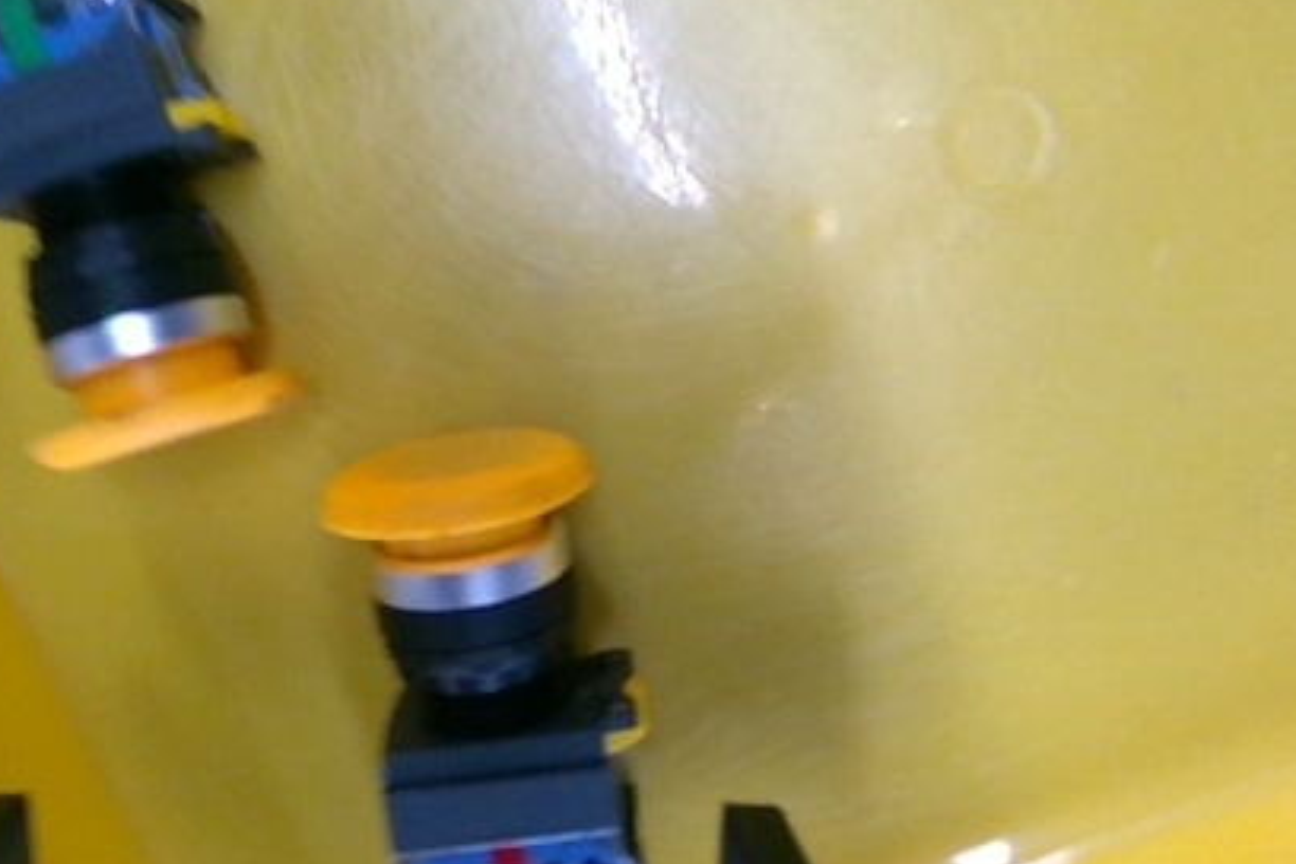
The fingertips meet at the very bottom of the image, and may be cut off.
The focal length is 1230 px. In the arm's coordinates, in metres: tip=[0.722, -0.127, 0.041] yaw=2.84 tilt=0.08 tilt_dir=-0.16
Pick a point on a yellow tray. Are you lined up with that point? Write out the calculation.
Yellow tray: pixel (865, 77)
Where the gripper would land: (395, 810)
Error right in the picture: about 0.068 m
Error up in the picture: about 0.102 m
Picture right, in the arm's axes = (cos(yaw), sin(yaw)) = (cos(2.84), sin(2.84)) = (-0.955, 0.297)
Picture up, in the arm's axes = (-sin(yaw), cos(yaw)) = (-0.297, -0.955)
Move = error right * picture right + error up * picture up = 0.068 * (-0.955, 0.297) + 0.102 * (-0.297, -0.955) = (-0.095, -0.077) m
Target = tip + move = (0.722, -0.127) + (-0.095, -0.077) = (0.627, -0.204) m
Length of the move = sqrt((-0.095)^2 + (-0.077)^2) = 0.122 m
Lined up (within 0.02 m)? 0.122 >= 0.02, so no
